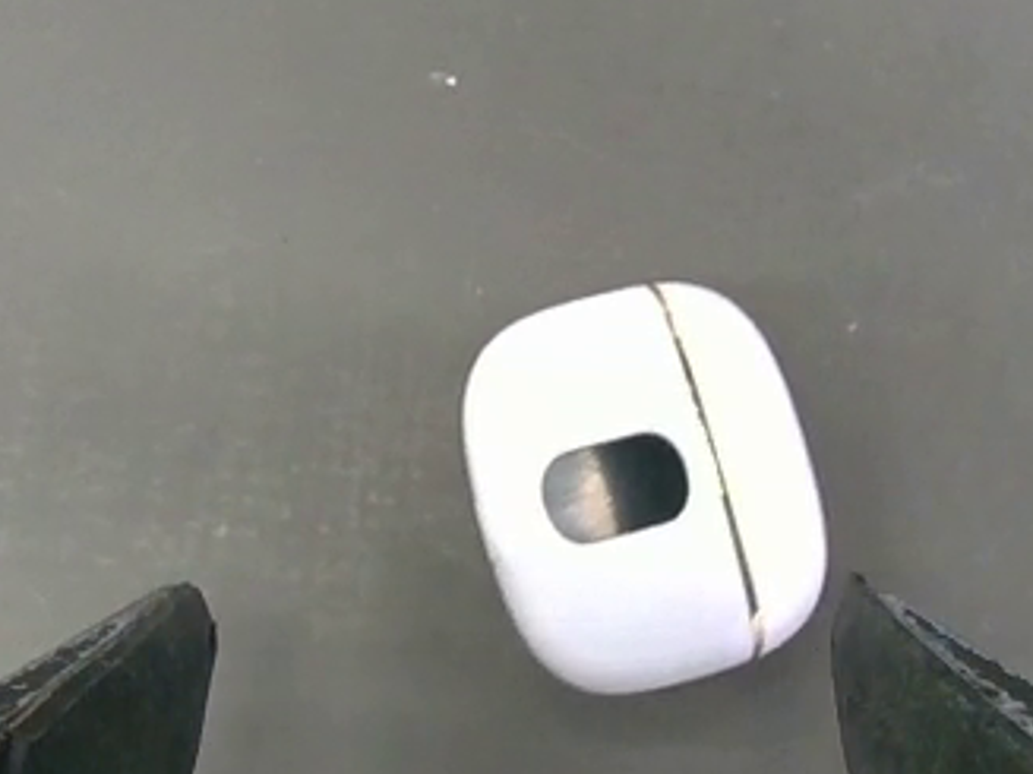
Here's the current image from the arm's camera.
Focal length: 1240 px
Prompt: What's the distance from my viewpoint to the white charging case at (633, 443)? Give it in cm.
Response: About 16 cm.

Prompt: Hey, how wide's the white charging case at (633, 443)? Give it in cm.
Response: About 4 cm.

